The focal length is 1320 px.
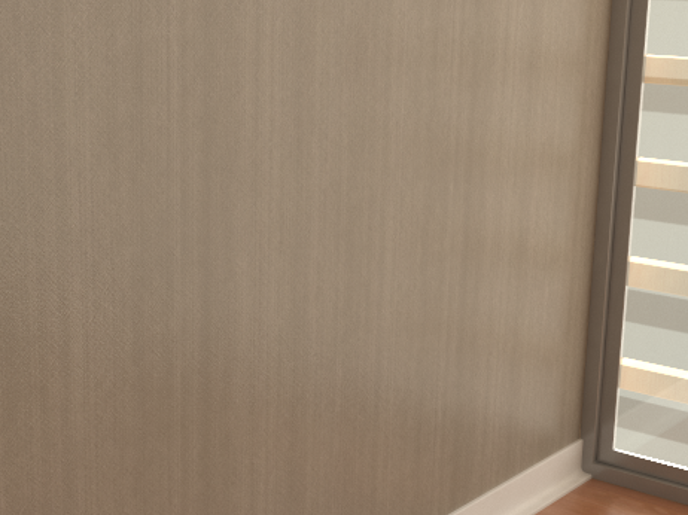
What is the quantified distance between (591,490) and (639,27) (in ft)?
4.60

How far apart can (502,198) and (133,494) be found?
4.75 ft

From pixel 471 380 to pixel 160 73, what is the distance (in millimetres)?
1493

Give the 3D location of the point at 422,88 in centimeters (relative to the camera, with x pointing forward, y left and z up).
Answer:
(317, -18, 40)

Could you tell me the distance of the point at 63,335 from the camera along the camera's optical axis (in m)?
2.35

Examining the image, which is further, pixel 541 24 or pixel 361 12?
pixel 541 24

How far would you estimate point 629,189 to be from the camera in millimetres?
4001

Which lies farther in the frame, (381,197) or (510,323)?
(510,323)

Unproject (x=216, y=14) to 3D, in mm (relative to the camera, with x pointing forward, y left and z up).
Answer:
(2550, 247, 472)

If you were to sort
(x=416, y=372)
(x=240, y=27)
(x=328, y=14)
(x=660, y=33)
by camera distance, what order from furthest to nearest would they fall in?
(x=660, y=33), (x=416, y=372), (x=328, y=14), (x=240, y=27)

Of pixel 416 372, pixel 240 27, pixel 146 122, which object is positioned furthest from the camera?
pixel 416 372

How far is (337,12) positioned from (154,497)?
1.10 meters

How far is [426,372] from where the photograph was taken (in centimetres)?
340

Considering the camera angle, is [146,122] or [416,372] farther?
[416,372]

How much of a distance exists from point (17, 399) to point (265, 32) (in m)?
0.91

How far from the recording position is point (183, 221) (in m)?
2.57

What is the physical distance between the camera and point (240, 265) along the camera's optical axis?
2.73 meters

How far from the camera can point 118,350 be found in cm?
247

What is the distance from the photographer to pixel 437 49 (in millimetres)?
3200

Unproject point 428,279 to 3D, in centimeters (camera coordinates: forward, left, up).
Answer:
(333, -21, -5)

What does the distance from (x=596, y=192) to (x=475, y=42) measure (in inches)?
34.7

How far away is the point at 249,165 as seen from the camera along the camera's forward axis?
2.70 m

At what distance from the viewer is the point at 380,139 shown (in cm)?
307
